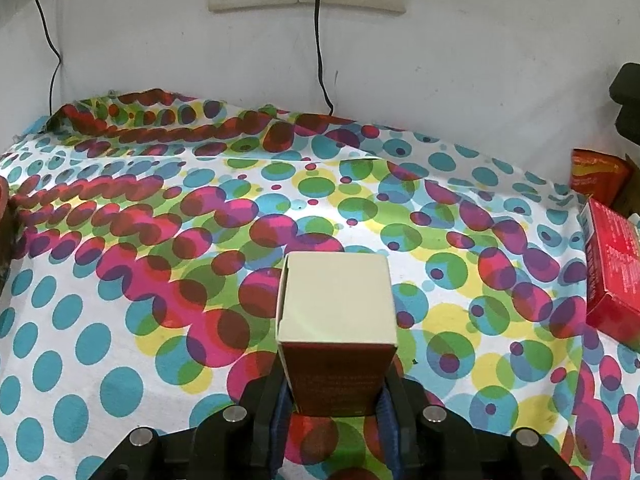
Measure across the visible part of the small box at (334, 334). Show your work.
Physical size ≈ 2.8 cm
Edge pixels: (276, 334), (397, 334)
Apparent size = 397 - 276 = 121 px
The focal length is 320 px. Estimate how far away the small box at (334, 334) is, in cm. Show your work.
Depth = focal length × physical size / apparent size = 320 × 2.8 / 121 = 7.4 cm
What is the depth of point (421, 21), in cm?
18.1
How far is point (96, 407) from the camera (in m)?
0.104
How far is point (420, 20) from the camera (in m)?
0.180
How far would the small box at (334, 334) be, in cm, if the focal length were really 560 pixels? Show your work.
Depth = focal length × physical size / apparent size = 560 × 2.8 / 121 = 13.0 cm
